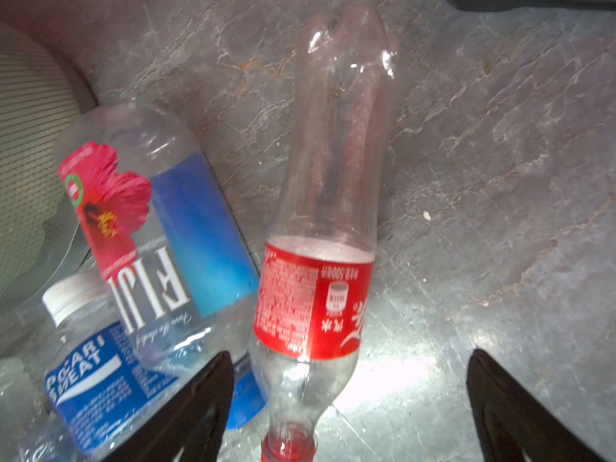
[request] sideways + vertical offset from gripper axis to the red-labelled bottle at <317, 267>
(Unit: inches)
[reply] left by 0.6 in / up by 0.3 in
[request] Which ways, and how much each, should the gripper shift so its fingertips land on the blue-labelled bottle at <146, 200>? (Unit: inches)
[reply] left by 4.1 in / up by 1.2 in / forward by 2.5 in
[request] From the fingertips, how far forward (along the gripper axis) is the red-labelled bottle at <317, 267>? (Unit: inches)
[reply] 1.7 in
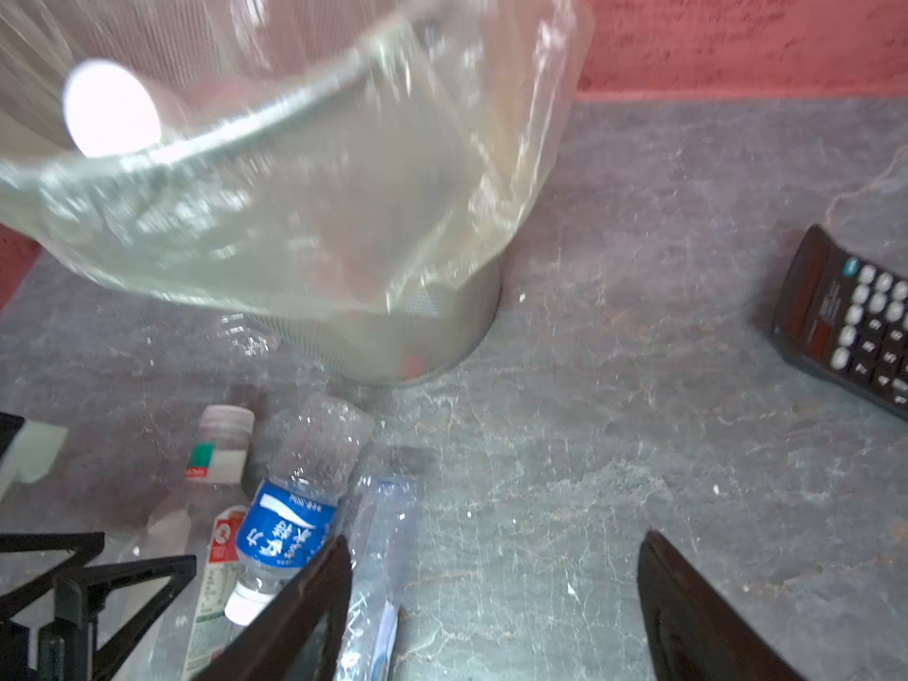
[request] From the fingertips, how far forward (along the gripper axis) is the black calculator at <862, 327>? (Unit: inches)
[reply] 9.4 in
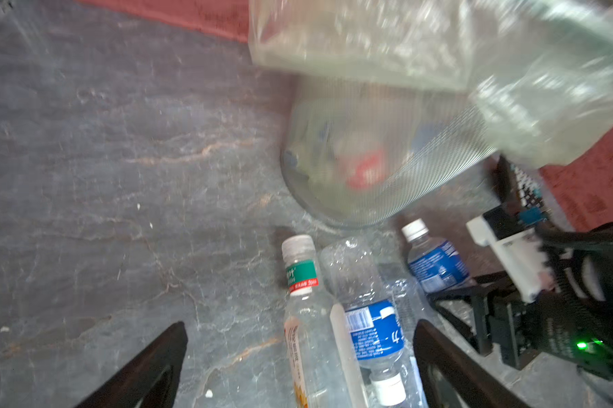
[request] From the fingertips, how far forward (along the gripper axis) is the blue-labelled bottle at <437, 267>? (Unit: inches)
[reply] 6.7 in
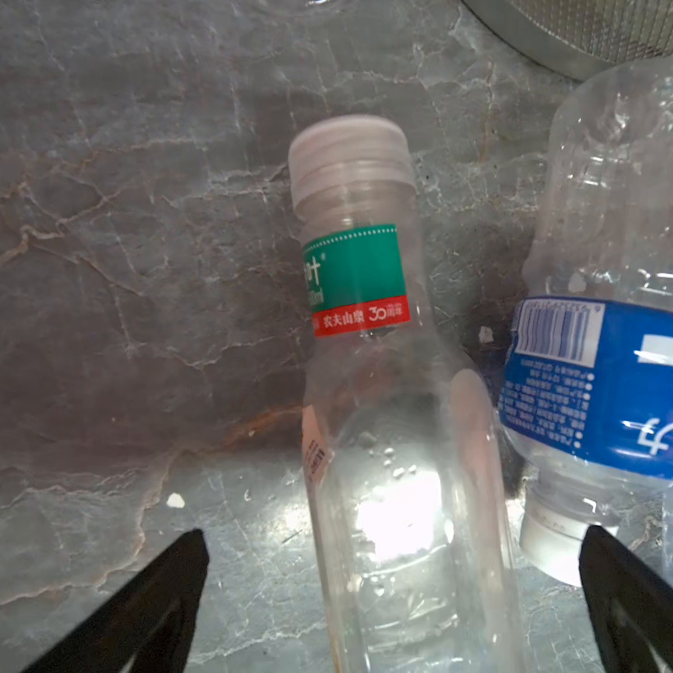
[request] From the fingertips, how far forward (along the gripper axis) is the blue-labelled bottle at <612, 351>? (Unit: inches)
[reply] 1.4 in
